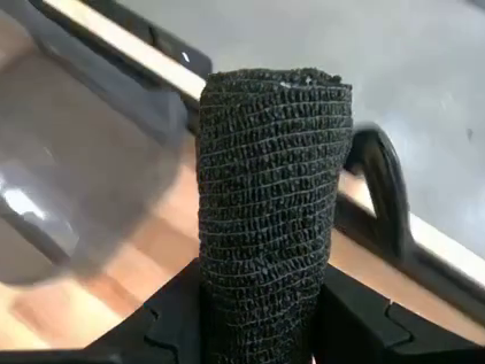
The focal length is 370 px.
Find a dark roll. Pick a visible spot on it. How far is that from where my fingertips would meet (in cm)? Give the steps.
Where the fingertips would meet: pixel (260, 272), depth: about 10.9 cm
Dark roll: pixel (275, 113), depth: about 7.3 cm
Forward = object depth - fingertip depth = 7.3 - 10.9 = -3.6 cm
Right of the fingertips: about -0.1 cm
Down from the fingertips: about -3.7 cm
Total distance = sqrt(forward^2 + right^2 + down^2) = sqrt((-3.6)^2 + (-0.1)^2 + (-3.7)^2) = 5.2 cm
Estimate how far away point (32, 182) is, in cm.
28.3
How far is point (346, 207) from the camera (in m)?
0.262
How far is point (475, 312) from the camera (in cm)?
25.0
